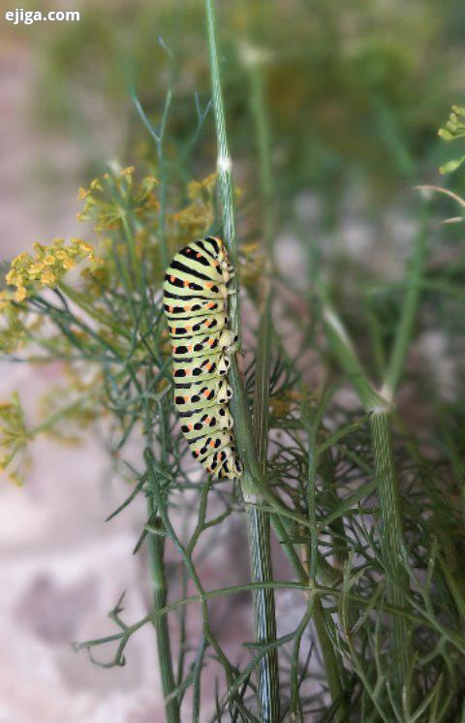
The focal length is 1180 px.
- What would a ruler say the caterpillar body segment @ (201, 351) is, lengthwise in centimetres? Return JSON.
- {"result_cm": 4.2}
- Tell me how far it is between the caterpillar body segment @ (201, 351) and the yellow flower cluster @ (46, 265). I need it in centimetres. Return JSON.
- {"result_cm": 3.1}
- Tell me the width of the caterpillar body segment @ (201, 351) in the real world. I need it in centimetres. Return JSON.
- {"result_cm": 1.1}
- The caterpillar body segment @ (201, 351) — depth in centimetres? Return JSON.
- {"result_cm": 20.6}
